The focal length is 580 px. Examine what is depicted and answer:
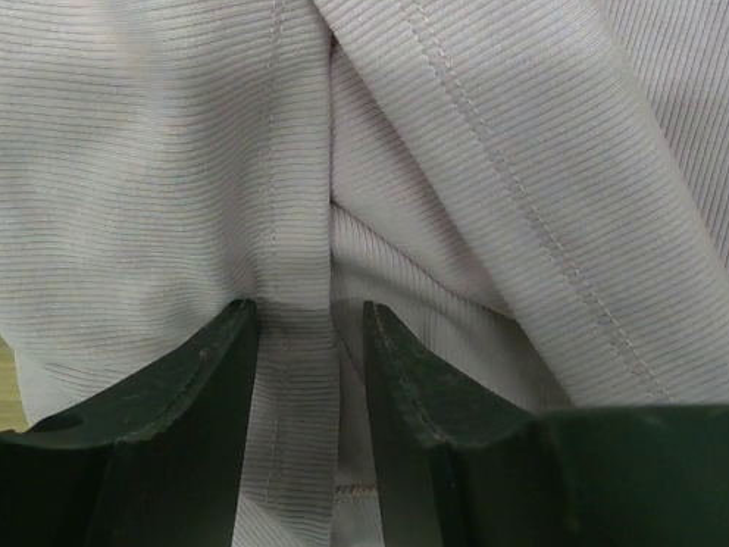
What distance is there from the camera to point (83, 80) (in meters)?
0.109

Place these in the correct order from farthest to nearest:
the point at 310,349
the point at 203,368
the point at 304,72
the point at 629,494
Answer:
the point at 310,349, the point at 304,72, the point at 203,368, the point at 629,494

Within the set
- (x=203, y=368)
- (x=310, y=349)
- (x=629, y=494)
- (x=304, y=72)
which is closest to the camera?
(x=629, y=494)

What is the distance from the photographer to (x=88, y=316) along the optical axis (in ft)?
0.421

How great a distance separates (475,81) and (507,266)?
0.041m

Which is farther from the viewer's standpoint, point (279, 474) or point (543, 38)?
point (279, 474)

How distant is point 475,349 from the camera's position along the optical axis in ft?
0.504

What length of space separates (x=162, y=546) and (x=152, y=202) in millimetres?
69

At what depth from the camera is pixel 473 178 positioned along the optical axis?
11.5 cm

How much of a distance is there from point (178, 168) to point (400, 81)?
0.047 meters

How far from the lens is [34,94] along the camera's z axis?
0.357 ft

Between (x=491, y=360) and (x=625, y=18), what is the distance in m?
0.089

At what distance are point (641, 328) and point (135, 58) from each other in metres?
0.117

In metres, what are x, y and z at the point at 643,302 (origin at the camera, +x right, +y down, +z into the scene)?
(0.058, 0.006, 0.124)

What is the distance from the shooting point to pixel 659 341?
126mm

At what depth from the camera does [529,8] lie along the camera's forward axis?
103 mm

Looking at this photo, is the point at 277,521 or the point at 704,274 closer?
the point at 704,274

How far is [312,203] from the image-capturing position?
13.0cm

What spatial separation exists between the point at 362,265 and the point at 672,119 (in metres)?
0.081

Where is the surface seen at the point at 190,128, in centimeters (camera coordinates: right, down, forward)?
(-3.5, -2.9, 11.1)

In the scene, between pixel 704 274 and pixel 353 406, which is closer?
pixel 704 274

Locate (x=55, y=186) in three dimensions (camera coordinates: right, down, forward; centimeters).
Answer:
(-6.6, -1.9, 11.8)

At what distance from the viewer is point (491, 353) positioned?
154 mm
